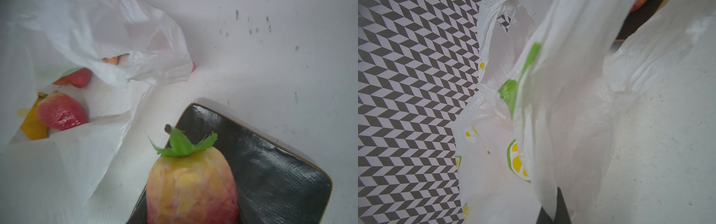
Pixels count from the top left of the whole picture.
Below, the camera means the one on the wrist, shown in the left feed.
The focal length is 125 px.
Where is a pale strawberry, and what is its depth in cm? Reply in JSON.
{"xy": [191, 186], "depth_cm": 5.8}
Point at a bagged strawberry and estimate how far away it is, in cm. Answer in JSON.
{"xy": [62, 110], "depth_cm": 22.0}
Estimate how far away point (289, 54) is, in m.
0.198
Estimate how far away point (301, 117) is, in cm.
17.6
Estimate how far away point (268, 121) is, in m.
0.183
